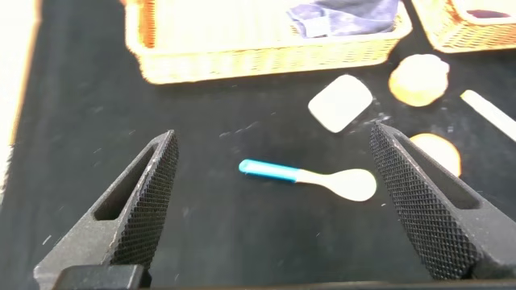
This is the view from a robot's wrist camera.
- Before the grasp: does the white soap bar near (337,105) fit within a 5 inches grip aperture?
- Yes.
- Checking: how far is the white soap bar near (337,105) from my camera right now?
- About 38.2 centimeters.
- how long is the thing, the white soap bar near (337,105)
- About 9.0 centimeters.
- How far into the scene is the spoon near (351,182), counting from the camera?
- About 34.7 centimeters.
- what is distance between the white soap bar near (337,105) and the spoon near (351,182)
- About 11.4 centimeters.
